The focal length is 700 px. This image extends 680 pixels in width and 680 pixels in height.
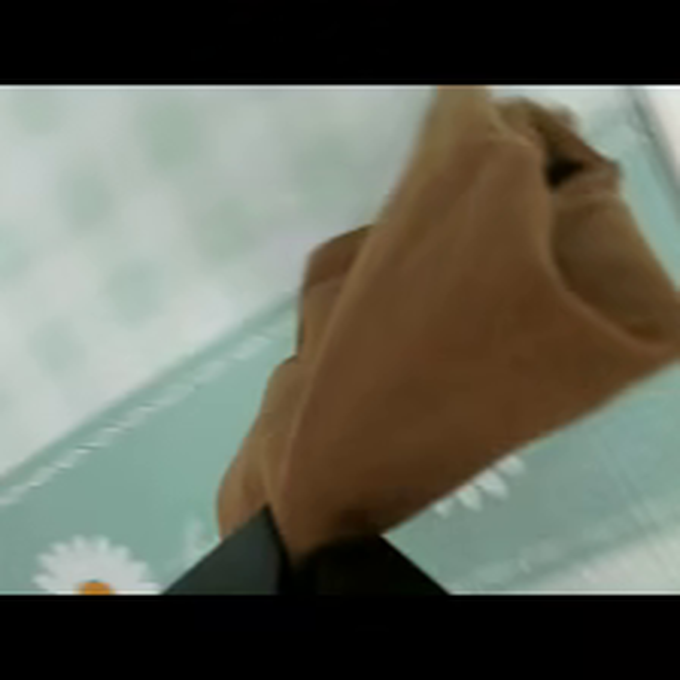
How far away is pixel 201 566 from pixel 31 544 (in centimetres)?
52.6

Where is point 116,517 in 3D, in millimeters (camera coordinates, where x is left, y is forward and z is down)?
(148, 579, 116)

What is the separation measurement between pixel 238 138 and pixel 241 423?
0.206 m

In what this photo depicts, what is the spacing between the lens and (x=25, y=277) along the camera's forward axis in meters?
0.549

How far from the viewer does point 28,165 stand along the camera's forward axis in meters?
0.523

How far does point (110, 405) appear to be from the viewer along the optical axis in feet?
1.831

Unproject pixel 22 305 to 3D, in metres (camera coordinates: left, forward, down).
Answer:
(0.218, 0.556, -0.058)

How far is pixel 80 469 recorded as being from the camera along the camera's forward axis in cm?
57.8

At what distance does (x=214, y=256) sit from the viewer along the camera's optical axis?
1.656 ft

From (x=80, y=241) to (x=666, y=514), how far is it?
1.497 ft

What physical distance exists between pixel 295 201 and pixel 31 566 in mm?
395

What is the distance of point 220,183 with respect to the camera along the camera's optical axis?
0.491 meters

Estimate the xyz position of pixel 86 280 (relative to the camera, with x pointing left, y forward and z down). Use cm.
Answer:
(16.1, 53.7, -7.5)

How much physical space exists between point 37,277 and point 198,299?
0.135m

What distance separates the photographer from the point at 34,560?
61.3 cm

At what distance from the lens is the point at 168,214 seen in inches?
19.92

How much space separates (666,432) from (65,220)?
1.467ft

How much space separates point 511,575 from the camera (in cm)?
49.9

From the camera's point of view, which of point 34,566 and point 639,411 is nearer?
point 639,411

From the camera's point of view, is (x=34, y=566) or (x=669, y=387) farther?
(x=34, y=566)
